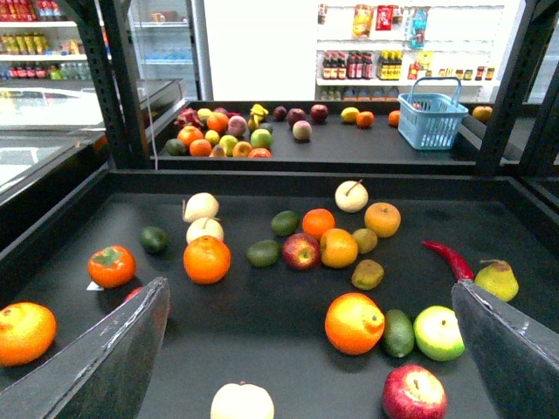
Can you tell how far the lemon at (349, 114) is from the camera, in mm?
1766 mm
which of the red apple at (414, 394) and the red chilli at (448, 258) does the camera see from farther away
the red chilli
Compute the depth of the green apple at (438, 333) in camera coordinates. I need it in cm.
55.8 cm
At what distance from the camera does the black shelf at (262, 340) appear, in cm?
60.7 cm
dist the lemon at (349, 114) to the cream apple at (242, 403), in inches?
61.8 in
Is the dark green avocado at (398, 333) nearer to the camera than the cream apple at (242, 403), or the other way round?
the cream apple
